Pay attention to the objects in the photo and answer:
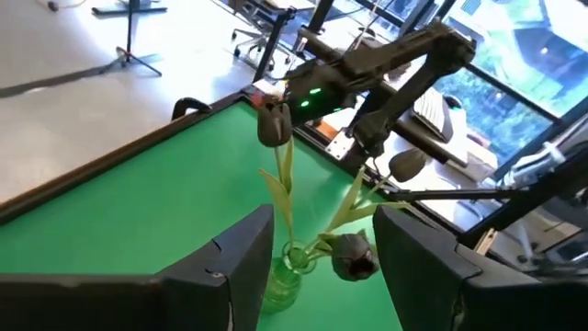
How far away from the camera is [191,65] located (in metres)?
2.468

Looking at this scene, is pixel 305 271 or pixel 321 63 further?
pixel 321 63

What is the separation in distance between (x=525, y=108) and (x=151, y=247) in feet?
12.615

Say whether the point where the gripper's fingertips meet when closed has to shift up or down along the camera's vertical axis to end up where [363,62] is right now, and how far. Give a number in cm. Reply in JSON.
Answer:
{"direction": "up", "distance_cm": 21.0}

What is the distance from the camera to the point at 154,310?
1.36 inches

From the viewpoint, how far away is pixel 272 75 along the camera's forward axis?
9.449 feet

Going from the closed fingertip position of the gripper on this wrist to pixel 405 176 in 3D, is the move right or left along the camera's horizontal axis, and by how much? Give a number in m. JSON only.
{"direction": "right", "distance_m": 0.125}

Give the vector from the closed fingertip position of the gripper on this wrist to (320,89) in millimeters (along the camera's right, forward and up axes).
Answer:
(30, 401, 154)

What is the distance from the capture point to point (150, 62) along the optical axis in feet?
7.409

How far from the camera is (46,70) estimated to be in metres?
1.790

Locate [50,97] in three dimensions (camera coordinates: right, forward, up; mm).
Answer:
(-1395, 1671, 406)

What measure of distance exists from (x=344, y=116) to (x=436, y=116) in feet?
1.516

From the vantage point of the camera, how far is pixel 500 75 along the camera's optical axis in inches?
123.97

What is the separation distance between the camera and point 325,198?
0.712 meters

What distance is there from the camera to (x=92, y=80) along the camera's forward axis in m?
1.892

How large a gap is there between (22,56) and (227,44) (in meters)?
1.631

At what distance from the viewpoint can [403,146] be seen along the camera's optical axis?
44.25 inches

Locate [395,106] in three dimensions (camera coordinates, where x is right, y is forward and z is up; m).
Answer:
(0.242, 0.728, 0.153)

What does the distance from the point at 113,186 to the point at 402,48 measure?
0.572 metres

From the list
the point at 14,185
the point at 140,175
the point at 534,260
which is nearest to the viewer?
the point at 140,175

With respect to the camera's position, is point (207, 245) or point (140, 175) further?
point (140, 175)

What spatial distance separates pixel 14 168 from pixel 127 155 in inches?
48.56

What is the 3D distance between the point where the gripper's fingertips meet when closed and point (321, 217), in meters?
0.558

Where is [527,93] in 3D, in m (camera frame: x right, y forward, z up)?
(2.436, 3.102, 0.792)

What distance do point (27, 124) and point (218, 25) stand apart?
2.207 m

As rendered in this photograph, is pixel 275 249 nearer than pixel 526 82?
Yes

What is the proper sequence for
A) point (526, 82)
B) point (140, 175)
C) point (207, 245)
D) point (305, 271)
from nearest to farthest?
point (207, 245) < point (305, 271) < point (140, 175) < point (526, 82)
